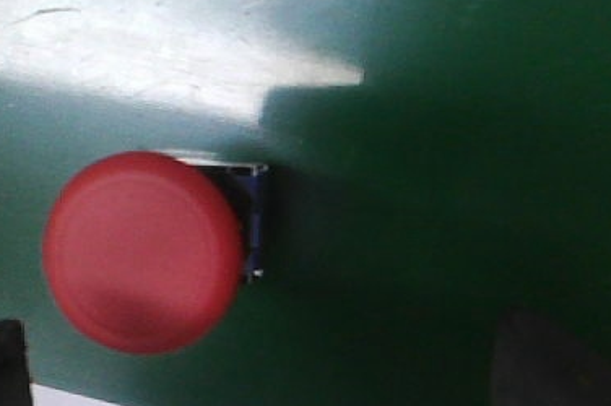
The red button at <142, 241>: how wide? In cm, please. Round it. 4
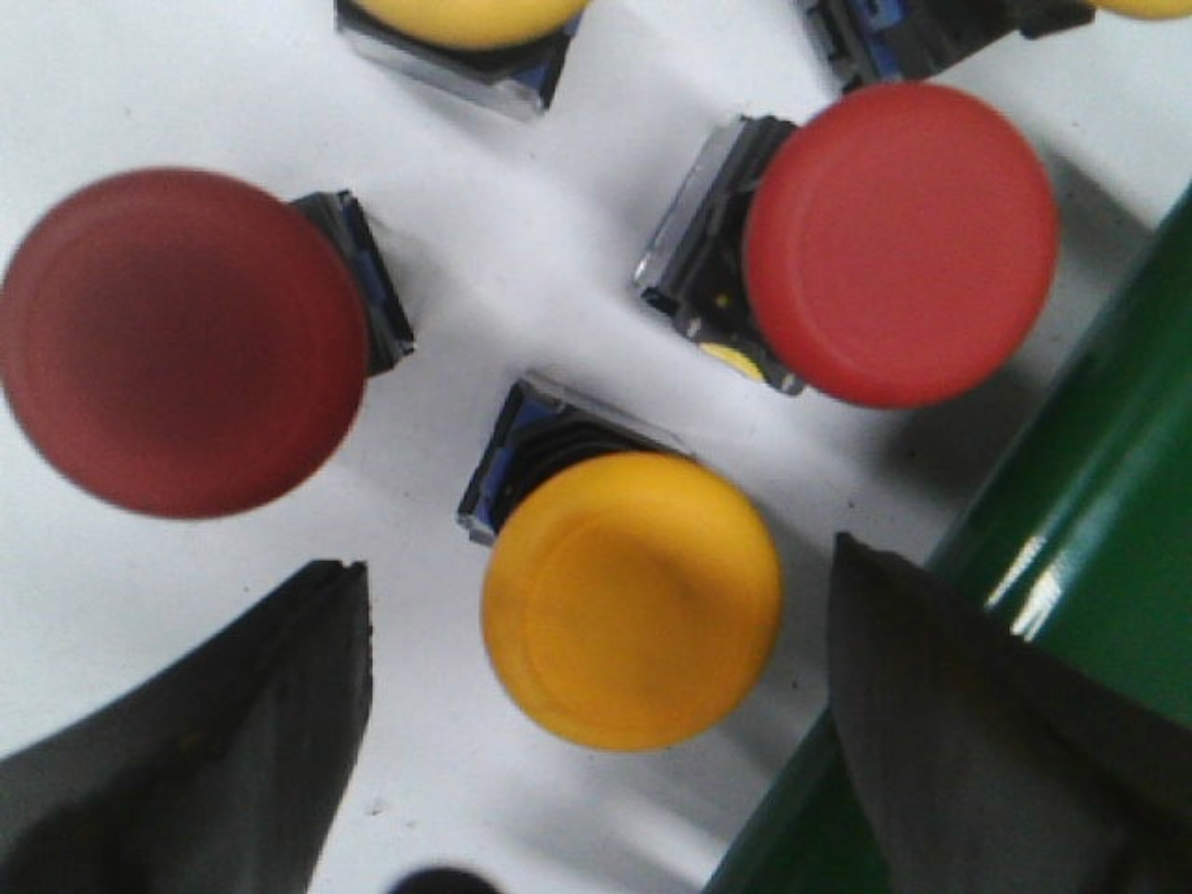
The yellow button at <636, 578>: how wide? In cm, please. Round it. 4
